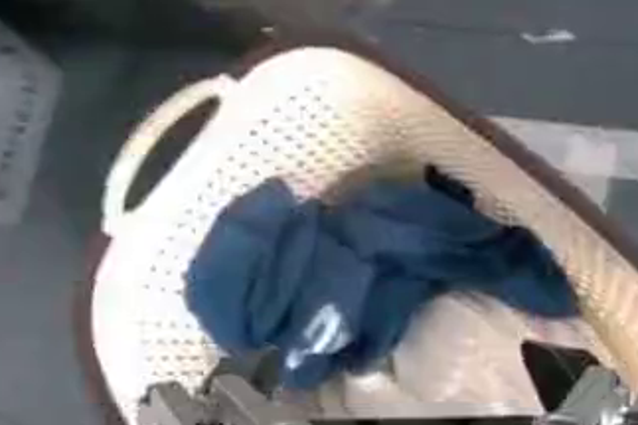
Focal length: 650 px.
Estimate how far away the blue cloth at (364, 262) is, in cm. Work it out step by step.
True size ≈ 22.6 cm
Edges: (192, 310), (500, 225)
Size in pixels = √((500 − 192)² + (310 − 225)²) = 320 px
Distance from the camera = focal length × true size / size in pixels = 650 × 22.6 / 320 = 45.9 cm
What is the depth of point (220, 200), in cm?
46.9
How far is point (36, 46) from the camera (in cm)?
79.8
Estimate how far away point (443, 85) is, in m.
0.55
